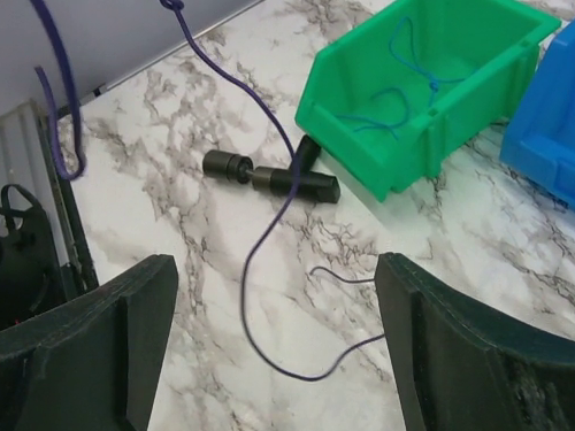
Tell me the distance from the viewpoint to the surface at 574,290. 301 mm or so.
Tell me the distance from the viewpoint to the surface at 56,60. 562 mm or so.
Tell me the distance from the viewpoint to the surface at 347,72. 392 mm or so.
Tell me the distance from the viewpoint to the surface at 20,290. 387 mm or so.
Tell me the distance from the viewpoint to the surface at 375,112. 422 mm or so.
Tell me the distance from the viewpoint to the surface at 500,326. 83 mm or so.
